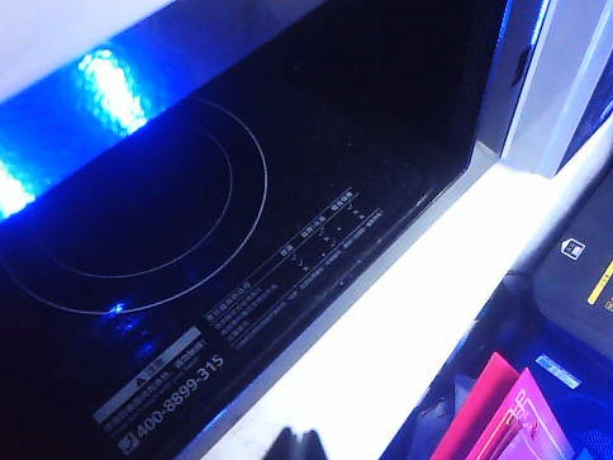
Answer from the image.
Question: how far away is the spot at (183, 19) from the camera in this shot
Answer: Around 120 mm

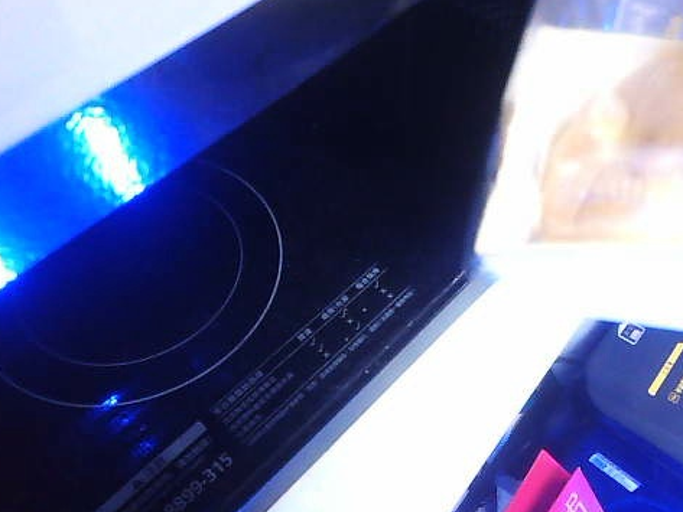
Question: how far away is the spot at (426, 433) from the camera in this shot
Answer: Around 331 mm

